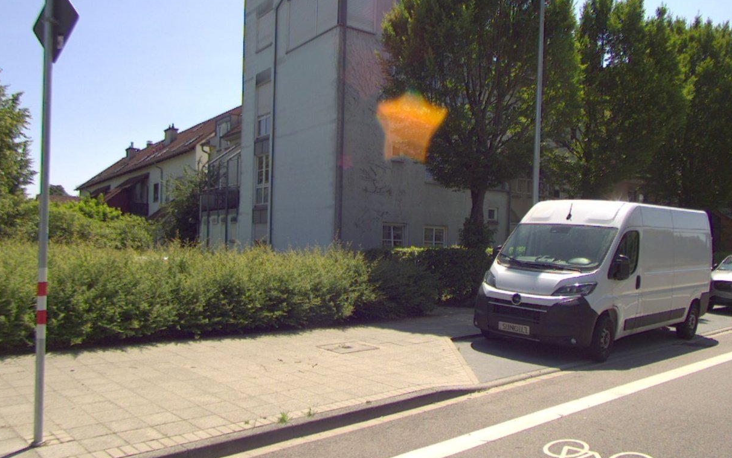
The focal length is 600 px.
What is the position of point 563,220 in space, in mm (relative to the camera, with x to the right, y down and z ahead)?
(3273, -133, 10353)

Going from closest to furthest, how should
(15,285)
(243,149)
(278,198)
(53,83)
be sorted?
1. (53,83)
2. (15,285)
3. (278,198)
4. (243,149)

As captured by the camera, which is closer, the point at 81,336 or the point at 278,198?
the point at 81,336

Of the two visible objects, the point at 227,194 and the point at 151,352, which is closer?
the point at 151,352

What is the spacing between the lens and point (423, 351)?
28.0ft

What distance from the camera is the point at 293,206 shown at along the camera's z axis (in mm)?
22345

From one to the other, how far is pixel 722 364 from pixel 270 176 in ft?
58.8

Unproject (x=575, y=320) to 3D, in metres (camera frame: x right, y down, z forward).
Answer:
(3.02, 1.28, 8.91)

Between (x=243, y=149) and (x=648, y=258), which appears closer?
(x=648, y=258)

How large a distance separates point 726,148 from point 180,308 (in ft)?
74.4

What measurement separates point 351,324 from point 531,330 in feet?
10.2

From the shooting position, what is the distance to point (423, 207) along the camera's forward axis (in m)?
22.3

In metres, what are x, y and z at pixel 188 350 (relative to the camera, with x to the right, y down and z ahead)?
(-2.28, 1.50, 7.48)

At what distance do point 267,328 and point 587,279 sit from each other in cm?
497

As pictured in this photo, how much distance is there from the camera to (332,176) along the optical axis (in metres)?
20.3

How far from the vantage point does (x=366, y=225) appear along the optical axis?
2079cm

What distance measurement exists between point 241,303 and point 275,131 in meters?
15.3

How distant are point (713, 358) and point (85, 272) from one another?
9.40 meters

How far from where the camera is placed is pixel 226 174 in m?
33.2

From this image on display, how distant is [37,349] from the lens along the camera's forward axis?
7.10 m

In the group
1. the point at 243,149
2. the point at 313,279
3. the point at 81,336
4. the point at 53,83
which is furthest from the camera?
the point at 243,149

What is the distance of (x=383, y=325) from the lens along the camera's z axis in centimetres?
1067

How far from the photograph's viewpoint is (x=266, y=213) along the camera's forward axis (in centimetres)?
2428
